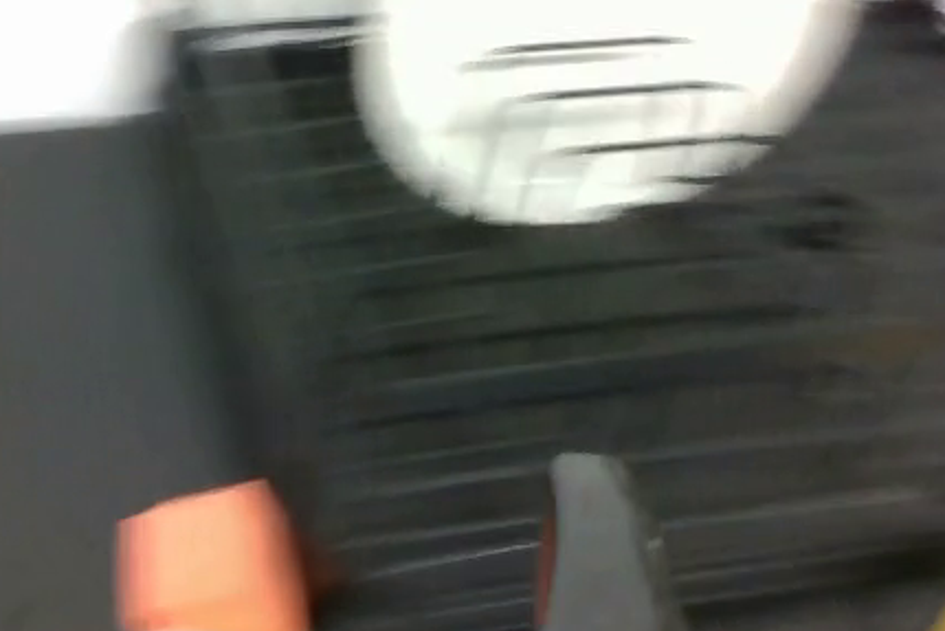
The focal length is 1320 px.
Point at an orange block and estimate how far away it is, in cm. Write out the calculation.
Position in the image: (209, 563)
Edge pixels: (117, 599), (297, 557)
Span in the image = sqrt((297 - 117)^2 + (599 - 557)^2) = 185 px
Actual span: about 6.4 cm
Distance from the camera = focal length * actual span / span in the image = 1320 * 6.4 / 185 = 45.7 cm
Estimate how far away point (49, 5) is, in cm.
61.4
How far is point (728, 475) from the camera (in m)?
0.513
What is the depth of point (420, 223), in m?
0.604
